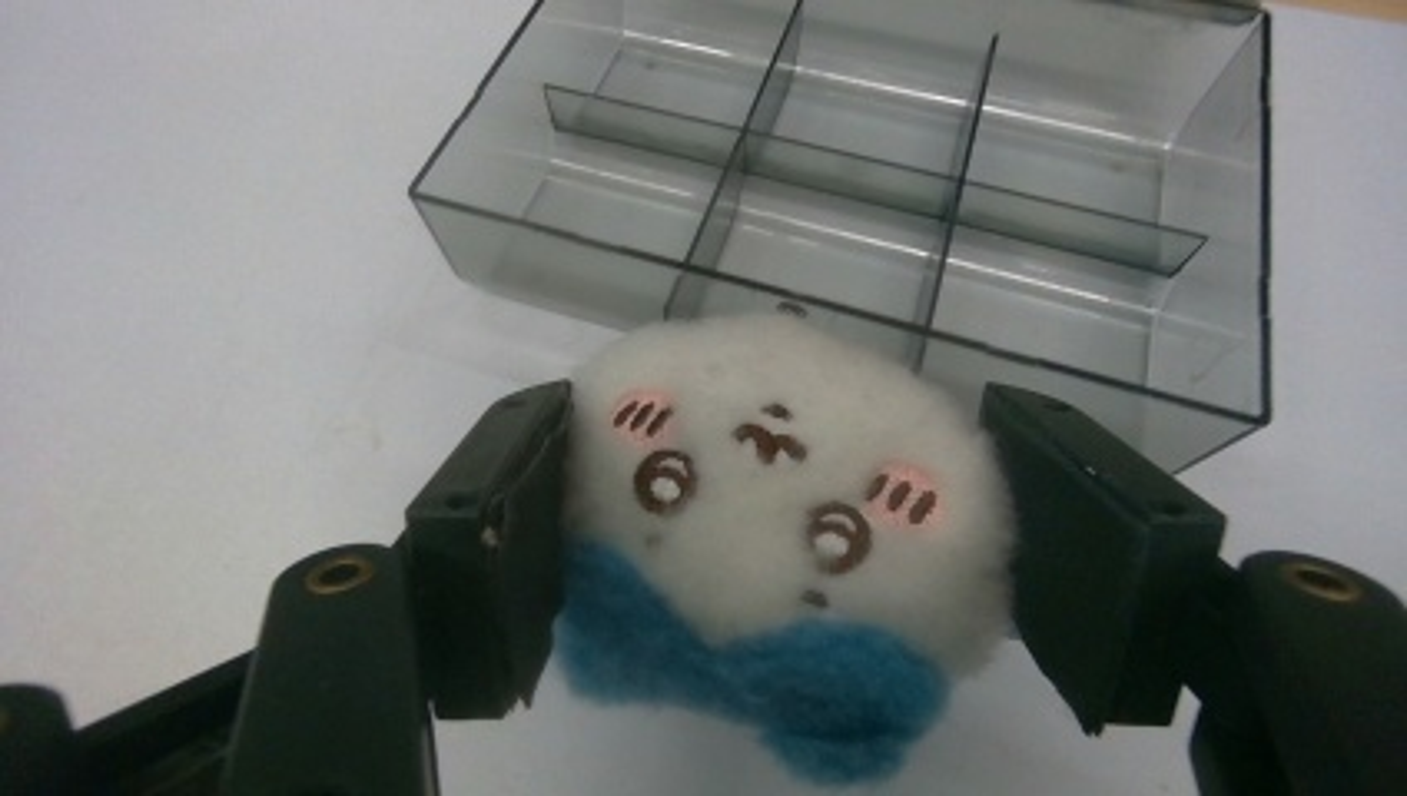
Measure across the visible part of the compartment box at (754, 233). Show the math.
Physical size ≈ 18.4 cm
Opposite edges: (436, 233), (1265, 233)
Apparent size = 1265 - 436 = 829 px
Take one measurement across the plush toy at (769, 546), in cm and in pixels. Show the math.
Physical size ≈ 4.8 cm
Opposite edges: (568, 534), (1008, 561)
Apparent size = sqrt((1008 - 568)^2 + (561 - 534)^2) = 441 px
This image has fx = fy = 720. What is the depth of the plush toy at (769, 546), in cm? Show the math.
Depth = focal length * physical size / apparent size = 720 * 4.8 / 441 = 7.8 cm
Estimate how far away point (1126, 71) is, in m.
0.21
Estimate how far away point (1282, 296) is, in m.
0.20
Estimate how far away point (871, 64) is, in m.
0.23
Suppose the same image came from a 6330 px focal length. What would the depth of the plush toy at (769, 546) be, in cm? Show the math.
Depth = focal length * physical size / apparent size = 6330 * 4.8 / 441 = 68.9 cm
